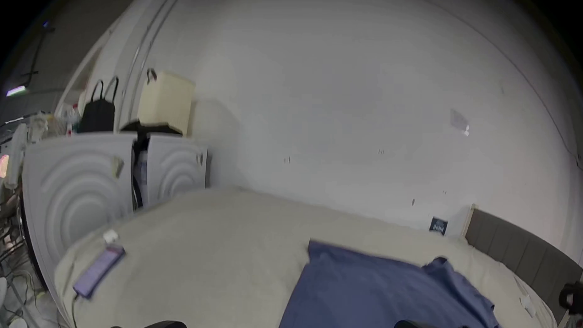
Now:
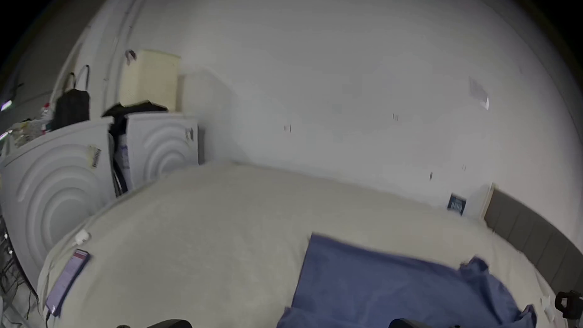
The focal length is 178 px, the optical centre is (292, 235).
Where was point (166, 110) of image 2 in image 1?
[181, 134]
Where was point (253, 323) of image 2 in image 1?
[272, 297]
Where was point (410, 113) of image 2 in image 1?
[394, 147]
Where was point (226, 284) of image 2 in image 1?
[250, 274]
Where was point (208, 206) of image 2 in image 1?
[225, 223]
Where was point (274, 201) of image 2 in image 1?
[278, 223]
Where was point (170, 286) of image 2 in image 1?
[207, 275]
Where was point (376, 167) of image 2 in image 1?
[363, 196]
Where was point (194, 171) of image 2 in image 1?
[205, 192]
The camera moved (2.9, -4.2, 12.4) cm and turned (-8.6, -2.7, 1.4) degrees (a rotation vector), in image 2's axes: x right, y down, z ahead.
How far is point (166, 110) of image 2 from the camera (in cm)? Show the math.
Match in image 1: (181, 134)
Lens distortion: too large to triangulate
Depth by eye ≈ 68.1 cm
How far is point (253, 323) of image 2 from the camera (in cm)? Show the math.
Match in image 1: (272, 297)
Lens distortion: too large to triangulate
Depth by eye ≈ 19.7 cm
